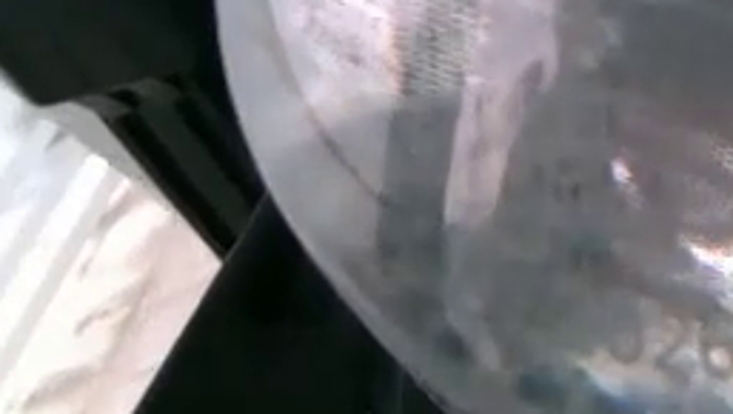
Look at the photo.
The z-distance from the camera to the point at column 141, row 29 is 10 inches.
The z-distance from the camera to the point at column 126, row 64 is 11 inches.
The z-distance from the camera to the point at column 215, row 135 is 12 inches.
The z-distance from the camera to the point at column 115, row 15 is 10 inches.
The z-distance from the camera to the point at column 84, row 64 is 11 inches.
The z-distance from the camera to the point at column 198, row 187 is 12 inches.
